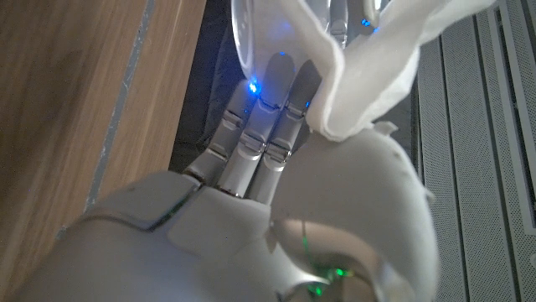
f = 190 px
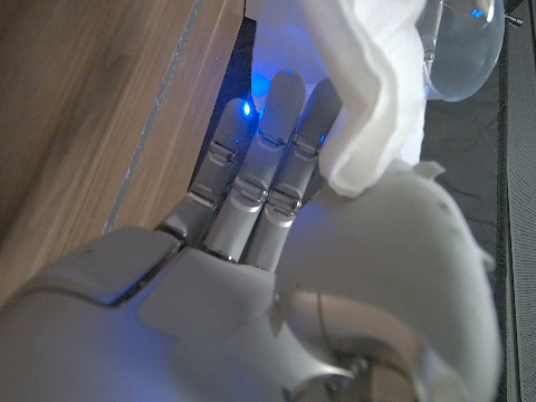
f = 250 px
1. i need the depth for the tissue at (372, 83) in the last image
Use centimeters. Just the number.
6.5
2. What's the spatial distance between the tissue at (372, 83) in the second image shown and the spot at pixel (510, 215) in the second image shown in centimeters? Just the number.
161.3
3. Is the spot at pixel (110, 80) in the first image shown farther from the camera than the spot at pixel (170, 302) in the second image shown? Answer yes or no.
yes
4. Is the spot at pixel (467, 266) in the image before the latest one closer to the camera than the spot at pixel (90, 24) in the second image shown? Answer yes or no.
no
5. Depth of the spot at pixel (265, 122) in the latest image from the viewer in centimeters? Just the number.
11.2
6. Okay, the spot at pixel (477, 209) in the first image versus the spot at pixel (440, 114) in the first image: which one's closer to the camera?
spot at pixel (477, 209) in the first image
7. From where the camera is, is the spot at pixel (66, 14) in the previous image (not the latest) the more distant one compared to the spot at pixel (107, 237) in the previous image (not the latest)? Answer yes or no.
yes
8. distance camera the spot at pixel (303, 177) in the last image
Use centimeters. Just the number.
11.0
